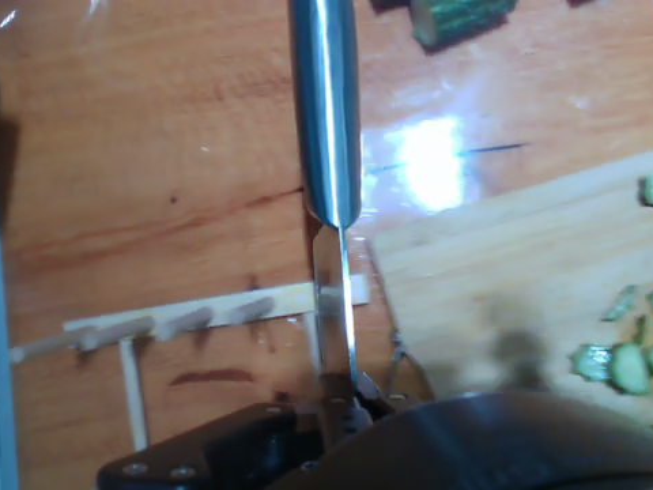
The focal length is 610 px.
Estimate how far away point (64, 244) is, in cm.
45.5
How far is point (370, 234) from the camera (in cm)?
40.7
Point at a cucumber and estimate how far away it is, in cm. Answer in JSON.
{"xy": [629, 368], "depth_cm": 34.5}
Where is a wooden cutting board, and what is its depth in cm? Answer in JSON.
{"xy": [508, 270], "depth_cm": 37.2}
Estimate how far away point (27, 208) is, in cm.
46.3
